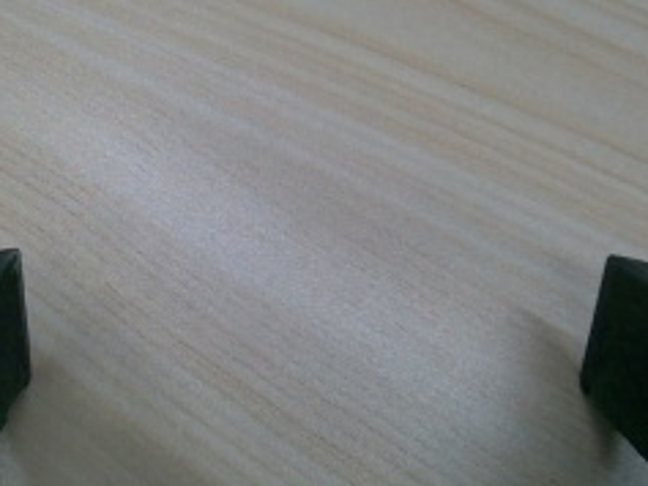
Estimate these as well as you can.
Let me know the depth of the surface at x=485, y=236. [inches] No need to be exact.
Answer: That's 5 inches.
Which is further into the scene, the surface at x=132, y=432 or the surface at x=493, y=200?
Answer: The surface at x=493, y=200 sits farther back.
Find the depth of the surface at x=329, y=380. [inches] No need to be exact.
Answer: It's 4 inches away.
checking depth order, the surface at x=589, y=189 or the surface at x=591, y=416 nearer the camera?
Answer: The surface at x=591, y=416, by the look of it.
